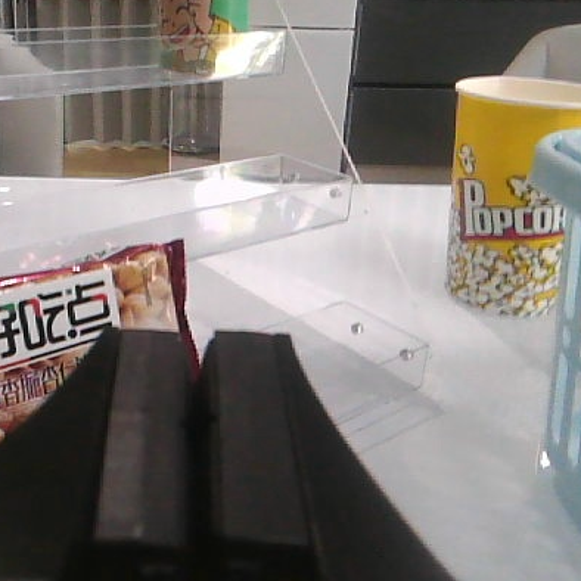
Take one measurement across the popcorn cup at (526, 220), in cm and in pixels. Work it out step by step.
Real size ~ 20.2 cm
Endpoints: (518, 316), (540, 80)
Size in pixels = sqrt((540 - 518)**2 + (316 - 80)**2) = 237 px
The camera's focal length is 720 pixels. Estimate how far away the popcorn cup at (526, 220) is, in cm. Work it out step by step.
Depth = focal length * real size / size in pixels = 720 * 20.2 / 237 = 61.4 cm
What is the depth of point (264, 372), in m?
0.101
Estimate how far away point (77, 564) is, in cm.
6.7
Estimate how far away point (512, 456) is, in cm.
42.9
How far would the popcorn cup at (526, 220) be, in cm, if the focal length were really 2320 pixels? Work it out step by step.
Depth = focal length * real size / size in pixels = 2320 * 20.2 / 237 = 197.7 cm
